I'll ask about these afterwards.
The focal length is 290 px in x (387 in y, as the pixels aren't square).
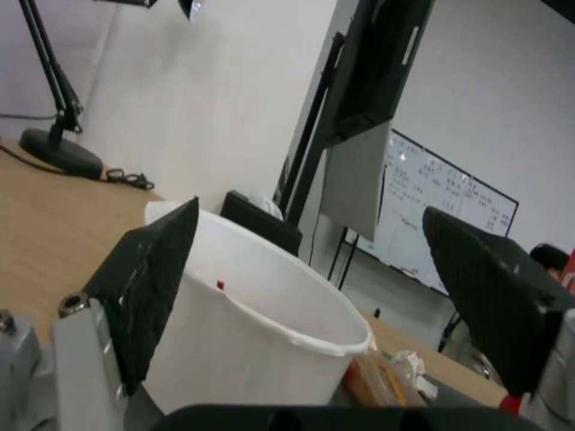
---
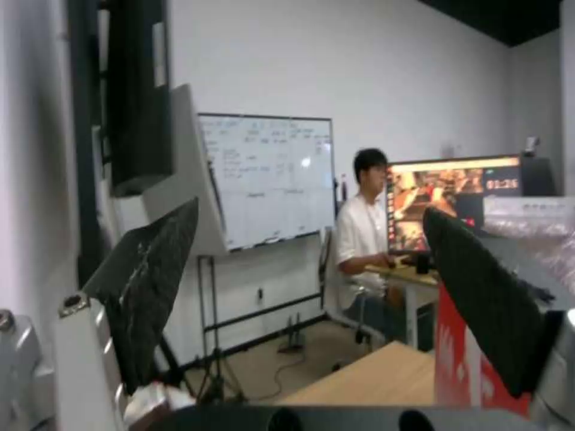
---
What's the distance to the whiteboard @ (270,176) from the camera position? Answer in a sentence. The distance between the lens and the whiteboard @ (270,176) is 291.6 cm.
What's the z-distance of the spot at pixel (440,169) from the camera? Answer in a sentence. The estimated depth of the spot at pixel (440,169) from the camera is 144.3 cm.
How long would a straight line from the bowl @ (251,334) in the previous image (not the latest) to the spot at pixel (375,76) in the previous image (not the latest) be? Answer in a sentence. A straight line from the bowl @ (251,334) in the previous image (not the latest) to the spot at pixel (375,76) in the previous image (not the latest) would be 80.4 cm long.
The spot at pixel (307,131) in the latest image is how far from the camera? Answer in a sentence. In camera coordinates, the spot at pixel (307,131) in the latest image has a depth of 312.2 cm.
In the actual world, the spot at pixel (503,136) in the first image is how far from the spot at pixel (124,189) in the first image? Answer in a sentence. The spot at pixel (503,136) in the first image and the spot at pixel (124,189) in the first image are 353.0 cm apart.
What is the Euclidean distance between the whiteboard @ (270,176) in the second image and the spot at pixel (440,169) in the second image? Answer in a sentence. Measured in 3D, the distance from the whiteboard @ (270,176) in the second image to the spot at pixel (440,169) in the second image is 174.3 cm.
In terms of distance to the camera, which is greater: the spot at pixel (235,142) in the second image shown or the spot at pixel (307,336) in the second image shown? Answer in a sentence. Of the spot at pixel (235,142) in the second image shown and the spot at pixel (307,336) in the second image shown, the one farther from the camera is the spot at pixel (307,336) in the second image shown.
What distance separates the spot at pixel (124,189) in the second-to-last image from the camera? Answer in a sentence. From where the picture was taken, the spot at pixel (124,189) in the second-to-last image is about 67.8 cm away.
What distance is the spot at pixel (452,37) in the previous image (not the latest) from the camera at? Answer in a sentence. The spot at pixel (452,37) in the previous image (not the latest) sits 288.6 cm from the camera.
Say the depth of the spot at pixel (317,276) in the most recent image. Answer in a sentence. Judging by eye, the spot at pixel (317,276) in the most recent image is 337.5 cm from the camera.
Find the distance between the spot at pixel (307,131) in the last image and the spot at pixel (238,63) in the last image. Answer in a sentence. The distance from the spot at pixel (307,131) in the last image to the spot at pixel (238,63) in the last image is 87.2 cm.
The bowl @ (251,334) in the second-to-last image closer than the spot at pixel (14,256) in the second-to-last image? Yep
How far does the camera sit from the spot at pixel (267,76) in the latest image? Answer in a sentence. The z-distance from the camera to the spot at pixel (267,76) in the latest image is 292.9 cm.
